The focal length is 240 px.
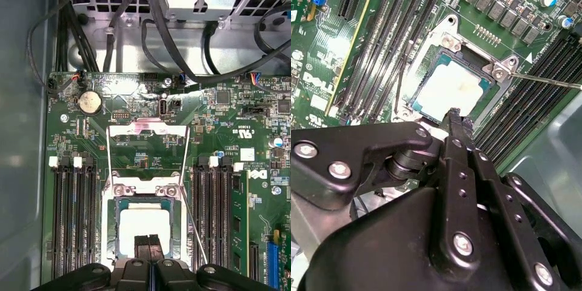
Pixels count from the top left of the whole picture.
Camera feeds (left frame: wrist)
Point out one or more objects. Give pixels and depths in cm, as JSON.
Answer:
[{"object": "green motherboard", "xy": [227, 120], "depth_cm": 22.7}]

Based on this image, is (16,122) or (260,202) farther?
(260,202)

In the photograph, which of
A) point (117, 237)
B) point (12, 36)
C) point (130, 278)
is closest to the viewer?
point (130, 278)

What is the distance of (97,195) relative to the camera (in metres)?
0.213

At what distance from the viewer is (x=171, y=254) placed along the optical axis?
0.688 ft

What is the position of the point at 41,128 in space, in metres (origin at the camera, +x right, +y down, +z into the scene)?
(-0.092, -0.015, 0.208)

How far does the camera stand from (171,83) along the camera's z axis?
0.226 m

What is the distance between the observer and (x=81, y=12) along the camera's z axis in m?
0.233

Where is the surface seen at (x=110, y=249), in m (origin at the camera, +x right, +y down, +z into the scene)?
(-0.031, 0.092, 0.209)

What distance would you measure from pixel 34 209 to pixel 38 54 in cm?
13.1

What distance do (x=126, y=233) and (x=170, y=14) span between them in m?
0.169

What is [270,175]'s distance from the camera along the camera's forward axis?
225mm

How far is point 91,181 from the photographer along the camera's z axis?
0.692 feet

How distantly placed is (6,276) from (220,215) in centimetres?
17.3

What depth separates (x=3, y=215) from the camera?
14.9 centimetres

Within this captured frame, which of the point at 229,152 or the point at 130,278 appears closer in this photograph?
the point at 130,278

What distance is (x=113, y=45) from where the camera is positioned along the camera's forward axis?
9.49 inches

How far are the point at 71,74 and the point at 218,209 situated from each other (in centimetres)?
18.1
